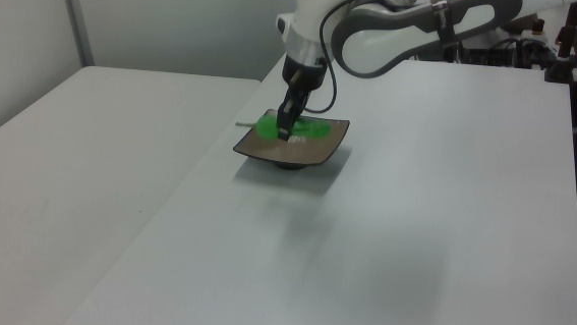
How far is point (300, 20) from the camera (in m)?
0.989
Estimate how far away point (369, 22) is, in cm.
87.2
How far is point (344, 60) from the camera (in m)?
0.909
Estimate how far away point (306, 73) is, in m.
1.048
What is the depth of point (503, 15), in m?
0.830
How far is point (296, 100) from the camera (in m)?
1.087
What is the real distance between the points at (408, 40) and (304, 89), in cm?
24.1
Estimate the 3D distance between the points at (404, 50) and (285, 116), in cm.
26.9
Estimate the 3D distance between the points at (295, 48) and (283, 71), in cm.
7.0
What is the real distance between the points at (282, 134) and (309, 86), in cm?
12.8
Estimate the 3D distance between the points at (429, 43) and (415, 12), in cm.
4.7
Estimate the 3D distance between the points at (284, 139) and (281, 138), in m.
0.006
